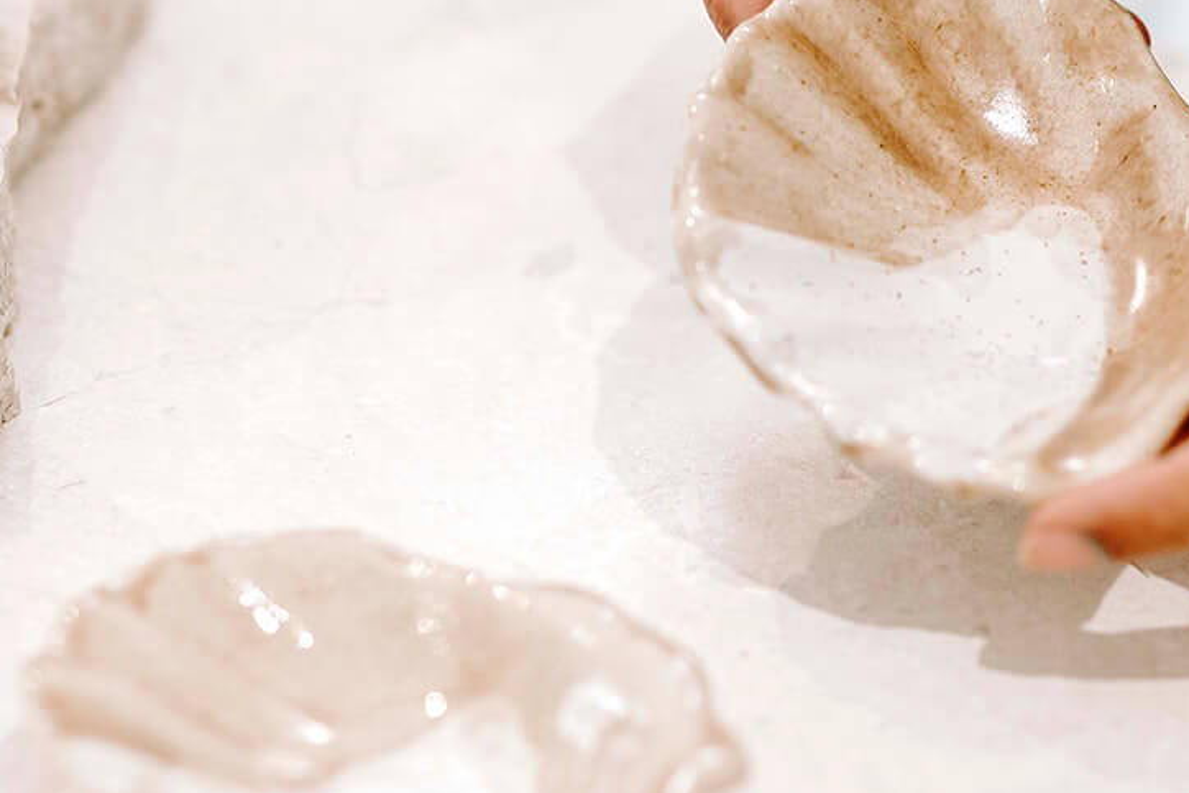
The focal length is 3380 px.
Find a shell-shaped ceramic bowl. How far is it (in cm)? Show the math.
Position in the image: (373, 747)
Edge pixels: (32, 700), (726, 783)
Apparent span = √((726 - 32)² + (783 - 700)²) = 699 px
True span ≈ 10.2 cm
Depth = focal length · true span / apparent span = 3380 · 10.2 / 699 = 49.3 cm
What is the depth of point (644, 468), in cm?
58.7
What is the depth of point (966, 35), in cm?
62.6
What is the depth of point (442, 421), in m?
0.595
